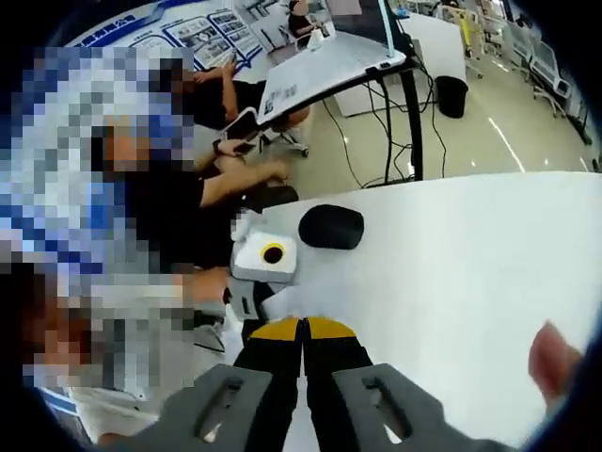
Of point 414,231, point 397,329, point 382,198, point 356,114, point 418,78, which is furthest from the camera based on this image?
point 356,114

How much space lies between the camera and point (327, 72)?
0.251m

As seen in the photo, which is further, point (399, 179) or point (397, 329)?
point (399, 179)

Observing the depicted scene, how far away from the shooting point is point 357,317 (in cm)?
22.2

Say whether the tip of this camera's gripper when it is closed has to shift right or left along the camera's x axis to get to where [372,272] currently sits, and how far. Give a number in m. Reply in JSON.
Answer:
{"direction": "right", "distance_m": 0.080}

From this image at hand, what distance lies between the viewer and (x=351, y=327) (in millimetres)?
220

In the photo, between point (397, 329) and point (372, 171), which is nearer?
point (397, 329)

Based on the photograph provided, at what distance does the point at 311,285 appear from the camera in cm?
26.9

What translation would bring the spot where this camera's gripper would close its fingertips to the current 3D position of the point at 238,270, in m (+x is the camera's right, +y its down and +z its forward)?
(-0.084, -0.007, 0.089)

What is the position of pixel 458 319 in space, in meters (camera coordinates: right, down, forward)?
(0.185, 0.107, 0.159)

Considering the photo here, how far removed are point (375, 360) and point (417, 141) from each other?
1.950 feet

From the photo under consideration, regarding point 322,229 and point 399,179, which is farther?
point 399,179

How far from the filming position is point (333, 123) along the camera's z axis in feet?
5.276

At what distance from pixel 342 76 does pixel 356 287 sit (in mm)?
301

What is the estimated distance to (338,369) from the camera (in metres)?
0.061

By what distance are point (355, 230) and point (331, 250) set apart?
49 mm

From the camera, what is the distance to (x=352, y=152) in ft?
4.503

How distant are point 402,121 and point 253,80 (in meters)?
2.373

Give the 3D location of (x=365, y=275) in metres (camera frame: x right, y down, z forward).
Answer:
(0.082, 0.060, 0.241)

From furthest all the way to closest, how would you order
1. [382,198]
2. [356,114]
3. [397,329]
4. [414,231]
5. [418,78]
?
[356,114] → [418,78] → [382,198] → [414,231] → [397,329]

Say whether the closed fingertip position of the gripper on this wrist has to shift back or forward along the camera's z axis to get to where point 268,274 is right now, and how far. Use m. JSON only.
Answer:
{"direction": "forward", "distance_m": 0.102}

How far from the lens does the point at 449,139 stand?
3.295 feet

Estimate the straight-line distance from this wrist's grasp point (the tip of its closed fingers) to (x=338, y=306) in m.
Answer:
0.127

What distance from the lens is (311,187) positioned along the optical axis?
142.3 centimetres

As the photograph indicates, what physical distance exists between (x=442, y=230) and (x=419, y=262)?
0.182ft

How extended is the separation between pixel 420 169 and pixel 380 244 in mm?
567

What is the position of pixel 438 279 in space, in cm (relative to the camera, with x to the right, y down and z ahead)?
(16.6, 6.1, 19.2)
